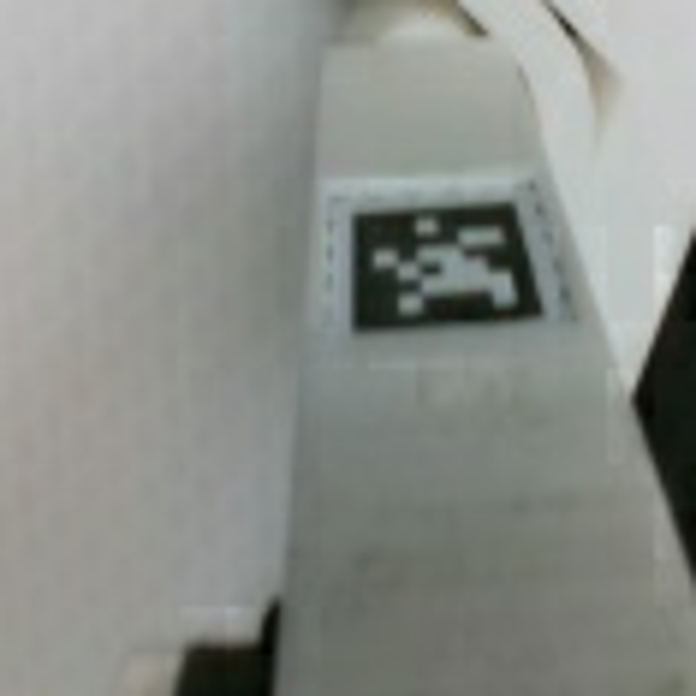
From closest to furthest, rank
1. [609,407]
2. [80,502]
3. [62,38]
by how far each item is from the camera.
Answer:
[609,407] → [62,38] → [80,502]

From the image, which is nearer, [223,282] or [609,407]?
[609,407]

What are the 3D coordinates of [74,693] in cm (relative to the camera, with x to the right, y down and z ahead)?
(-5.8, 4.1, 21.1)

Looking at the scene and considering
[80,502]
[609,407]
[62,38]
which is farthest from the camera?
[80,502]

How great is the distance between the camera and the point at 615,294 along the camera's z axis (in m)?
0.168

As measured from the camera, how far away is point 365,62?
154 mm

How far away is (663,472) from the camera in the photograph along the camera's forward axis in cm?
20.9

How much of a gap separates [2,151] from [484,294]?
12.0 centimetres

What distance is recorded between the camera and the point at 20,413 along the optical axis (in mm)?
197

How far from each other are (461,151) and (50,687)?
133 millimetres

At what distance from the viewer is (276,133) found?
0.610 ft

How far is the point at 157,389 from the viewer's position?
0.197m

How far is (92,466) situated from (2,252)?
30 mm

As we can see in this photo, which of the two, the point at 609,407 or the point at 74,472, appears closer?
the point at 609,407

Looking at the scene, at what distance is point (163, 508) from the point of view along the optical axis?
0.203 meters

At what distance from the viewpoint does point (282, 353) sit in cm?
19.6

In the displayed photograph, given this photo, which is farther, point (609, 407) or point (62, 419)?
point (62, 419)

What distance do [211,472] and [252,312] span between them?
2.2 cm

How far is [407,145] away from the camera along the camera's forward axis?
4.63 inches

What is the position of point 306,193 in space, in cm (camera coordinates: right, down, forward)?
(-0.8, -1.7, 18.9)

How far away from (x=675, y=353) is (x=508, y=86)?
74 millimetres

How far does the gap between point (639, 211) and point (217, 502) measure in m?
0.094

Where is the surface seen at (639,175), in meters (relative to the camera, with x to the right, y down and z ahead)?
(0.052, -0.017, 0.164)
